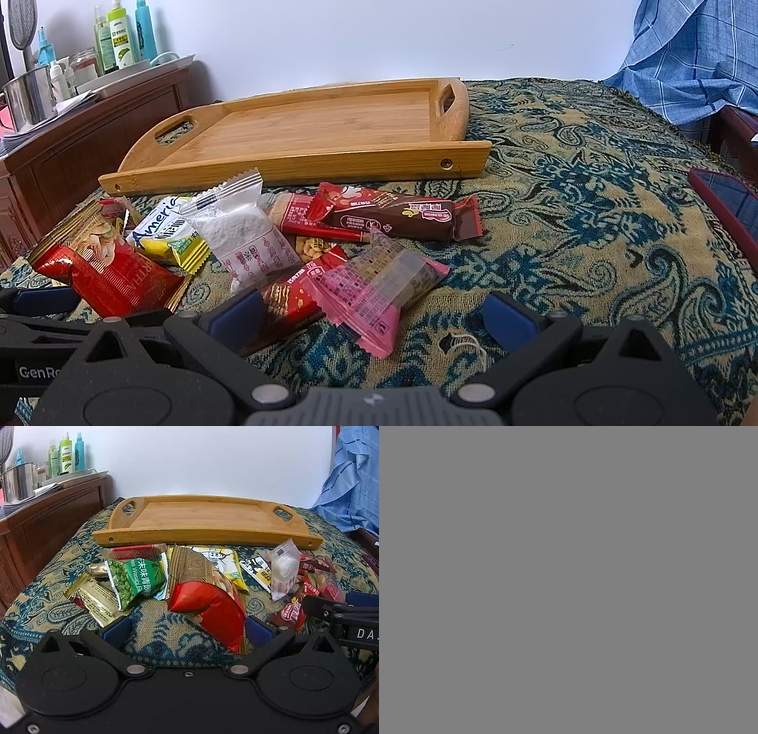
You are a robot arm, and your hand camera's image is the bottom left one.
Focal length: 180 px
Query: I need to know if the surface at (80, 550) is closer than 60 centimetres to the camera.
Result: yes
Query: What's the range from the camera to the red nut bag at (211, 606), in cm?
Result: 10.9 centimetres
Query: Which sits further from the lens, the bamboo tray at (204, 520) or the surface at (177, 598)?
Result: the bamboo tray at (204, 520)
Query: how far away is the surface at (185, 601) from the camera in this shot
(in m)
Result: 0.102 metres
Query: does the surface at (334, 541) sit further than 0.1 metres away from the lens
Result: yes
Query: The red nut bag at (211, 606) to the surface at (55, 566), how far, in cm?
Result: 25.5 centimetres
